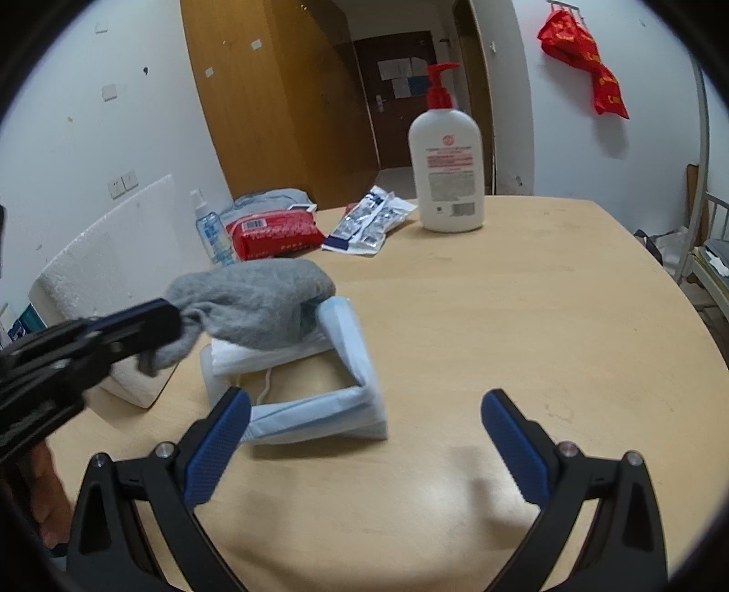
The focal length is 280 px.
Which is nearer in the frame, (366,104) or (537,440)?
(537,440)

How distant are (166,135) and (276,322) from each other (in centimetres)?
164.6

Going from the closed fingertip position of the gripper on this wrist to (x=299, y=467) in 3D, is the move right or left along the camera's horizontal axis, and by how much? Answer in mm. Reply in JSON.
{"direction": "left", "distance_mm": 40}

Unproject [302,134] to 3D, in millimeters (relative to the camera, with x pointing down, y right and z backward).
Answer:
(-1055, -375, -1402)

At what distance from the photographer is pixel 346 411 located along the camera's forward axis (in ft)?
0.401

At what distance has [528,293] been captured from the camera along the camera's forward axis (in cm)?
21.4

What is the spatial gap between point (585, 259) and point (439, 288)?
178 mm

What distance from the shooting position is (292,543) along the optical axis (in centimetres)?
10.6

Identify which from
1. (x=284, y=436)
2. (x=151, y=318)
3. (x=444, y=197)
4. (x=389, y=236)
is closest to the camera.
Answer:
(x=151, y=318)

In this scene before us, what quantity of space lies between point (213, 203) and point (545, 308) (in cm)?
180.1

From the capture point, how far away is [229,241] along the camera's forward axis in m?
0.356

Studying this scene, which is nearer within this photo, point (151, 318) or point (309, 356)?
point (151, 318)

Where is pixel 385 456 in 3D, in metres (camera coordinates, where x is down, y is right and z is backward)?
(0.082, 0.011, -0.141)

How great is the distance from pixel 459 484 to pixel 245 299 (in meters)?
0.149

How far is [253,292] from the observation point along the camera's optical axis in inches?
5.54

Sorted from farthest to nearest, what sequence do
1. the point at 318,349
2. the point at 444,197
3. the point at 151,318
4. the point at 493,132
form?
the point at 493,132, the point at 444,197, the point at 318,349, the point at 151,318

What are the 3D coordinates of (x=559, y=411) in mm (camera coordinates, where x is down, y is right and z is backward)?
(62, 119, -132)

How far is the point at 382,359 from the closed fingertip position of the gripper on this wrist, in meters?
0.067

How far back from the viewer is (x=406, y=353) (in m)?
0.195

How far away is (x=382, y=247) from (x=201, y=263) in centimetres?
21.0

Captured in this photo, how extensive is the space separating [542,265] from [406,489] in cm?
23.9

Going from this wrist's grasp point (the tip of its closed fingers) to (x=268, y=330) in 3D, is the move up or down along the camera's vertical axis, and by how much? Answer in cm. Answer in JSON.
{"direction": "up", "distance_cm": 2.6}

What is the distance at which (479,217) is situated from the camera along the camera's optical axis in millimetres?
300

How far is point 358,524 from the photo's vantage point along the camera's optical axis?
0.112m

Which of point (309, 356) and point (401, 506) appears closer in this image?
point (401, 506)

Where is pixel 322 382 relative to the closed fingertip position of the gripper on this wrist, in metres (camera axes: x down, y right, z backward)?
(0.014, -0.031, -0.060)

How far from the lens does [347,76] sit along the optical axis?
2.229 metres
